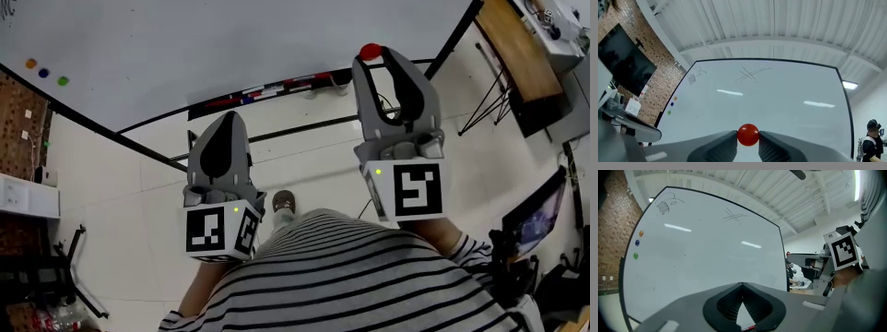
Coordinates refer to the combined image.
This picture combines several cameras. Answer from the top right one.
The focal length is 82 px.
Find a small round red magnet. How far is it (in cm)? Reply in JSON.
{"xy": [748, 134], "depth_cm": 8.9}
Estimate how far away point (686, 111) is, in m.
0.432
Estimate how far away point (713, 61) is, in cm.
65.7
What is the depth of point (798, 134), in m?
0.278
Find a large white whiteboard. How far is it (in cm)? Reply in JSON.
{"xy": [783, 97], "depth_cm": 38.0}
